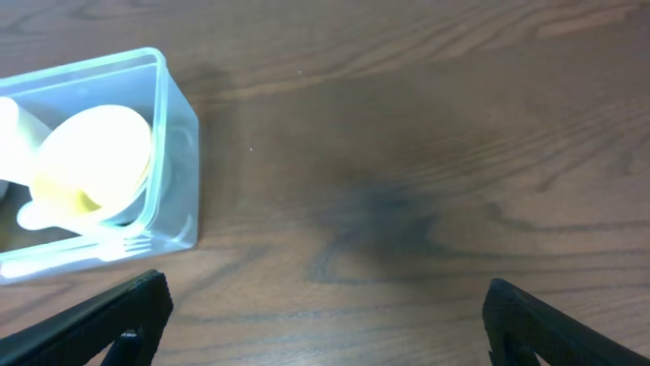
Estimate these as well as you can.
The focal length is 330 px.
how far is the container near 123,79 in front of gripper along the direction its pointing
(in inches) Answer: About 10.4 inches
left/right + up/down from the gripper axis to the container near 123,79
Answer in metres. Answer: Left 0.199 metres; up 0.029 metres
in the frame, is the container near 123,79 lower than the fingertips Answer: No
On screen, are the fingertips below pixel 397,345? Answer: No
